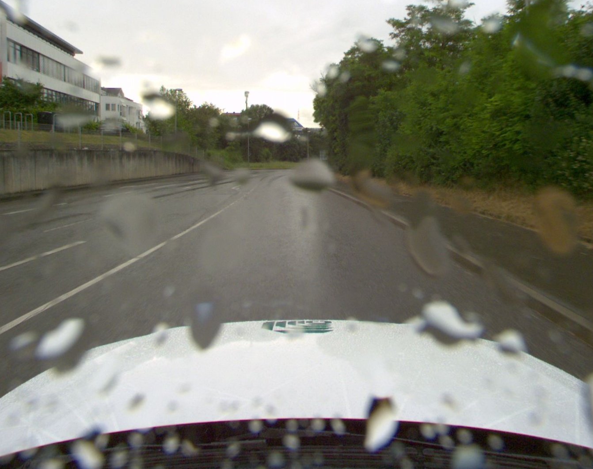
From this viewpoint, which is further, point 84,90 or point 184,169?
point 84,90

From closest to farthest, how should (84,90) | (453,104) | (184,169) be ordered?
(453,104) → (184,169) → (84,90)

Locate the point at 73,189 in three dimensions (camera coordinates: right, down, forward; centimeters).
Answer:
(-1157, -231, 2199)

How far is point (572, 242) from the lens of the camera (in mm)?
7293

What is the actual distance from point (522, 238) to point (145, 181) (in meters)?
27.7

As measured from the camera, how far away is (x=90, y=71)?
57149 mm

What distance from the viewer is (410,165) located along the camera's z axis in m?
19.4

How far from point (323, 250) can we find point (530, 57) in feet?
24.3

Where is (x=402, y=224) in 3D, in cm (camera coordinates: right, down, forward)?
(238, -26, 975)

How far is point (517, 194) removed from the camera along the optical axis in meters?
11.1

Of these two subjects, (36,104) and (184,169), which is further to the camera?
(184,169)

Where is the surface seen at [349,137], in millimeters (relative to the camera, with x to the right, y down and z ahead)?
(3876, -7077, 30862)

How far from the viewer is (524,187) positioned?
999cm

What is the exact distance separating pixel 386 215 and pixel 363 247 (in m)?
3.88

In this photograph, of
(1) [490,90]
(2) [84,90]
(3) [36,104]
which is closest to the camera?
(1) [490,90]

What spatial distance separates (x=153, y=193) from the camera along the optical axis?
2025 centimetres

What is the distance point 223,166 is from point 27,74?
81.1 feet

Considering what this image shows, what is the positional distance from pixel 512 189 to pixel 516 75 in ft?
9.89

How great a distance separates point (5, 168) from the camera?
1791 centimetres

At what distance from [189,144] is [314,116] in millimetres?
13197

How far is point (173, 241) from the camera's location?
837cm

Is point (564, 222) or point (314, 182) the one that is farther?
point (314, 182)

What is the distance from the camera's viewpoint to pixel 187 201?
1610 centimetres
